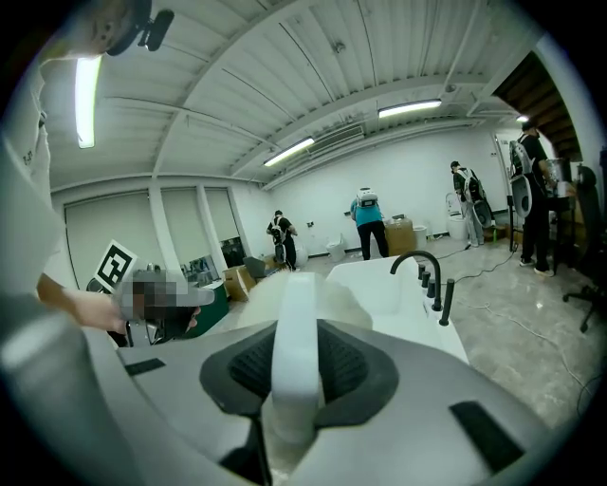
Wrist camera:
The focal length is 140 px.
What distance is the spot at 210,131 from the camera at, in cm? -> About 153.5 cm from the camera.
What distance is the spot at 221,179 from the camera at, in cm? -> About 280.4 cm from the camera.
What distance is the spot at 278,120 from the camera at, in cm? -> About 184.0 cm from the camera.
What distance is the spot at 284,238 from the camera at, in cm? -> About 295.8 cm from the camera.
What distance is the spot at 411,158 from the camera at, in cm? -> About 251.8 cm from the camera.
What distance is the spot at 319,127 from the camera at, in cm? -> About 230.3 cm from the camera.
